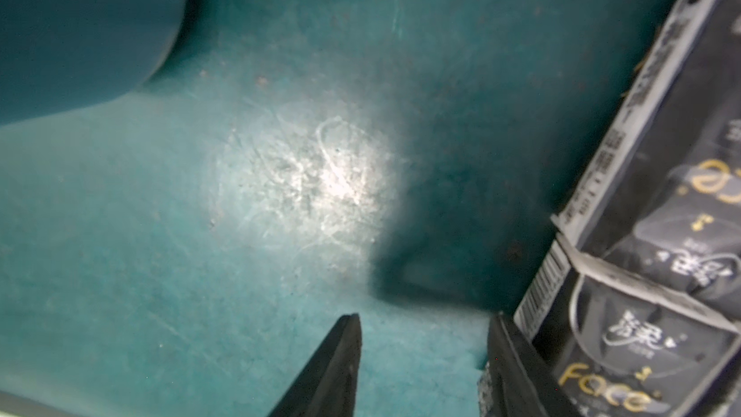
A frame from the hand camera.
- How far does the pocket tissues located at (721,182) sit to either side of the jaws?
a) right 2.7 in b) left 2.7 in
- a
